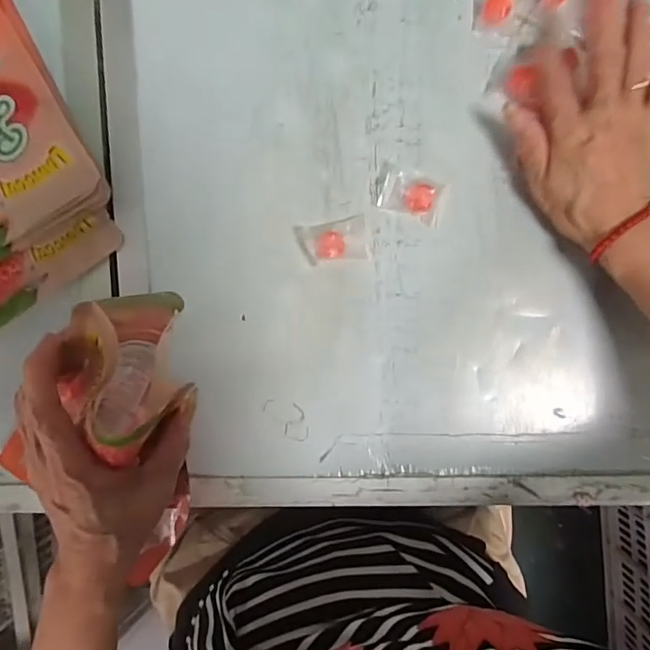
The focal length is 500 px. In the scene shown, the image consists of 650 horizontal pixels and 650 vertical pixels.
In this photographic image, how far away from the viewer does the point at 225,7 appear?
0.405 meters

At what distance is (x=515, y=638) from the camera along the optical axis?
25.1 cm

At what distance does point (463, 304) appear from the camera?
391mm

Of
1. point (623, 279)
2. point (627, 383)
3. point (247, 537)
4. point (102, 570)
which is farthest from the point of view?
point (247, 537)

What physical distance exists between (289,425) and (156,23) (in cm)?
32.6

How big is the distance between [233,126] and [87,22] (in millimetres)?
137

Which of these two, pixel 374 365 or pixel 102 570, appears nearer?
pixel 102 570

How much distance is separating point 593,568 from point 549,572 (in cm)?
12.0

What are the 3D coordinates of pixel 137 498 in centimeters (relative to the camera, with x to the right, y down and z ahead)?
(-11.0, 10.3, 28.4)

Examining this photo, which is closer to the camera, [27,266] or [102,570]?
[102,570]

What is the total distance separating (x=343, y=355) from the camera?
15.69 inches

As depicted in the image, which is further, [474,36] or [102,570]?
[474,36]

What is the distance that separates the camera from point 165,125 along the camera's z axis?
0.408 m

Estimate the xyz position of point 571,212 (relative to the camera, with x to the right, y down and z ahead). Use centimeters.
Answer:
(17.2, -7.7, 35.4)

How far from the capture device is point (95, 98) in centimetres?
41.4

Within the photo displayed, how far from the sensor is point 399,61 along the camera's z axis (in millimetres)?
396

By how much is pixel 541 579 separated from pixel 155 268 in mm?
1073

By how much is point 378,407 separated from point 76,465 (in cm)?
22.3

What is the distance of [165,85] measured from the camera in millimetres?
408

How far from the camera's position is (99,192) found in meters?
0.394

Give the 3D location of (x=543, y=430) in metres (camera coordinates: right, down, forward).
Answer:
(0.176, 0.086, 0.388)

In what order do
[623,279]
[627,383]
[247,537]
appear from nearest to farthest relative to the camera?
[623,279], [627,383], [247,537]

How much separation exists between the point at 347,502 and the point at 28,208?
1.108ft
